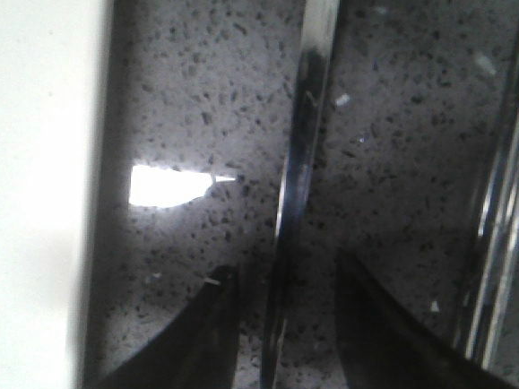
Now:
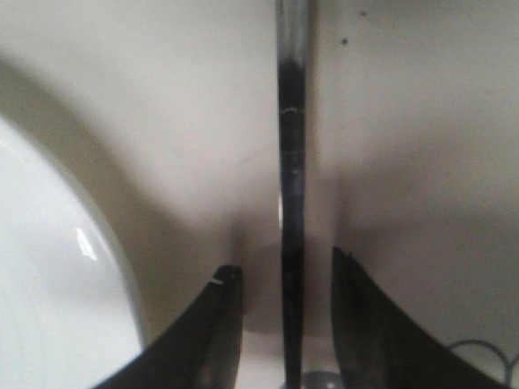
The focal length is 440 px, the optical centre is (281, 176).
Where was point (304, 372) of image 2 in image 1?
out of view
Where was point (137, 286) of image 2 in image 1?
out of view
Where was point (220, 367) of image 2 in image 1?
on the gripper
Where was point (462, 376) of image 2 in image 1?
on the gripper
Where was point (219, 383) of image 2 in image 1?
on the gripper
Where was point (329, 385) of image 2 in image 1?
out of view
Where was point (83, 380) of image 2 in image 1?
out of view
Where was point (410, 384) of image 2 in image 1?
on the gripper
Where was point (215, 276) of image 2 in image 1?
on the gripper
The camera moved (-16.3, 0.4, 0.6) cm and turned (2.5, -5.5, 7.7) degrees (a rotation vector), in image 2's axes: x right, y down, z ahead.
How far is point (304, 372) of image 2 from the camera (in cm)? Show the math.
Same point in image 1: out of view, so can't triangulate
Estimated depth ≈ 13.3 cm
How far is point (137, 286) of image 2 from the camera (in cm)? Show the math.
Same point in image 1: out of view, so can't triangulate
Estimated depth ≈ 12.9 cm
